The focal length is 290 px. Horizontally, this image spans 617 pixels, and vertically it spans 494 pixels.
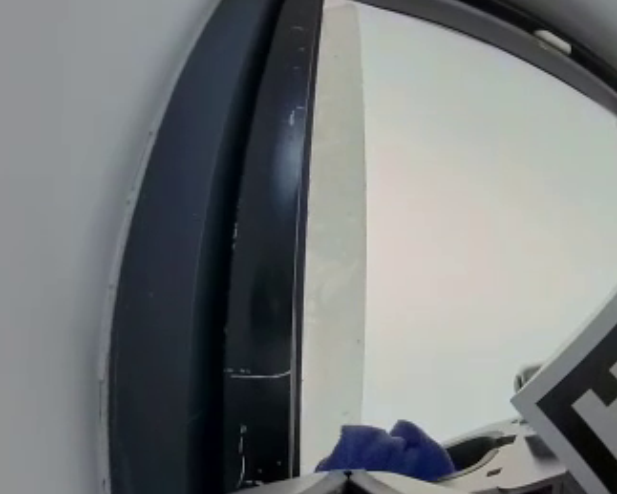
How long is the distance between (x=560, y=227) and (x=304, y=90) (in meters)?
0.40

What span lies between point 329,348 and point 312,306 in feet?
0.13

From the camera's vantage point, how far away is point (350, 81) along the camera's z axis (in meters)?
0.36

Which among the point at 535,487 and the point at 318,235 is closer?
the point at 535,487

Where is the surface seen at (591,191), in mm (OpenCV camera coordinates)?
(467, -129, 370)

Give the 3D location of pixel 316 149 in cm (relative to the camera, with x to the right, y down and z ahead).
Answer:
(0.7, -10.2, 30.8)

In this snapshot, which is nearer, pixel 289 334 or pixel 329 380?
pixel 289 334

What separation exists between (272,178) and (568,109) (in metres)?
0.64

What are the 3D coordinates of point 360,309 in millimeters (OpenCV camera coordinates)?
(45, 55, 248)

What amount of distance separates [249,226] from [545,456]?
174 mm

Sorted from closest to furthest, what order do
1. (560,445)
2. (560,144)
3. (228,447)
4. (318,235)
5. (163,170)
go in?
(560,445)
(228,447)
(163,170)
(318,235)
(560,144)

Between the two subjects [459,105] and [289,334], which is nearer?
[289,334]

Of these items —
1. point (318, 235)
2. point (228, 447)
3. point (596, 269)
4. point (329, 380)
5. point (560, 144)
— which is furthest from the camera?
point (560, 144)

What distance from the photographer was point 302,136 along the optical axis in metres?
0.19

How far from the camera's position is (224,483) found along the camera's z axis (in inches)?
4.32

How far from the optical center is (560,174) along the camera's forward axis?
375mm

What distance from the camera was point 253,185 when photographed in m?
0.17

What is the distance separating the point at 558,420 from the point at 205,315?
143mm

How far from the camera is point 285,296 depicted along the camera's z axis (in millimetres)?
146

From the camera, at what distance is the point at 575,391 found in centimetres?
5.7

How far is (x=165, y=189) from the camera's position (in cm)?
13.5

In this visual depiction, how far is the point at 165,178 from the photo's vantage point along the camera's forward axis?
0.14 metres

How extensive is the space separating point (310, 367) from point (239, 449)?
0.12 m
